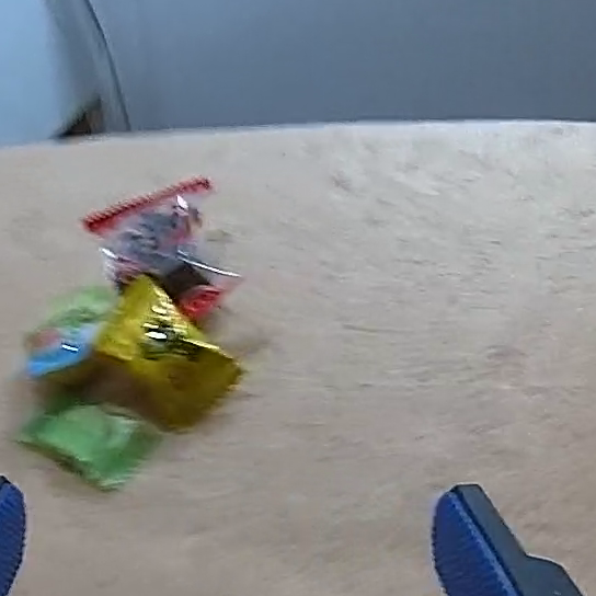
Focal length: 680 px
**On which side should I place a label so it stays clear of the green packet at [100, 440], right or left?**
Right.

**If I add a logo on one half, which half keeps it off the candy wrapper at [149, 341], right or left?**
Right.

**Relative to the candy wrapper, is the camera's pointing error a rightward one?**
Yes.

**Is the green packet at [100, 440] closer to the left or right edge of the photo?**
Left.

